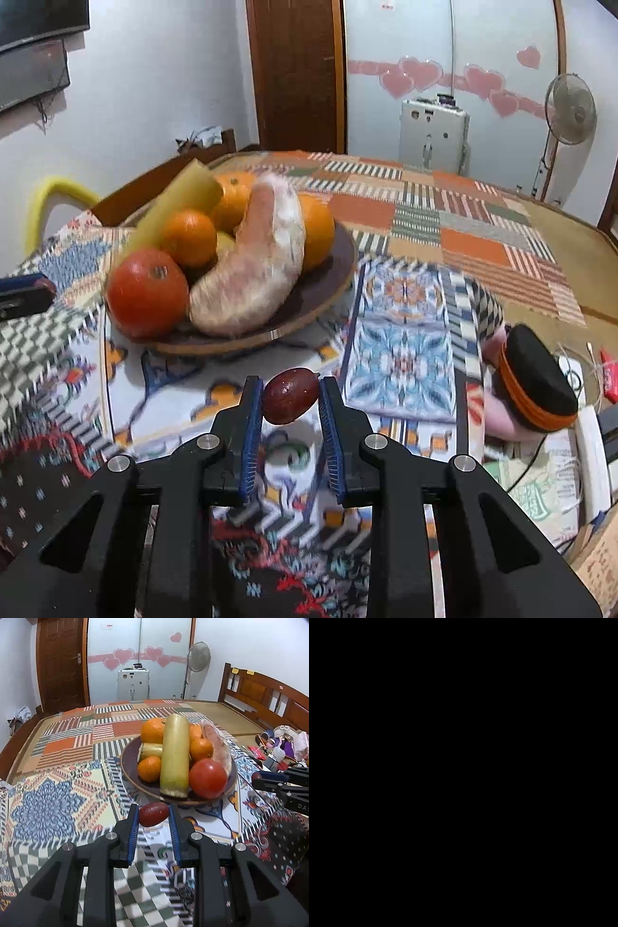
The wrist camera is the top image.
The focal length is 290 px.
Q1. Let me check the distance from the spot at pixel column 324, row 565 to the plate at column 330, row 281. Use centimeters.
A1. 16.3 cm

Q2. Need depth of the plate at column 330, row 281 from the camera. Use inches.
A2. 7.6 in

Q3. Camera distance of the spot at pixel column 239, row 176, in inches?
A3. 9.2 in

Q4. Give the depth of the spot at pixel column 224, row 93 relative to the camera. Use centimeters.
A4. 192.0 cm

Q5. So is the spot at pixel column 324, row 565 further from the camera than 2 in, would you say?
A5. Yes

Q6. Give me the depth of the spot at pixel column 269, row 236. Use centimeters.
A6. 15.9 cm

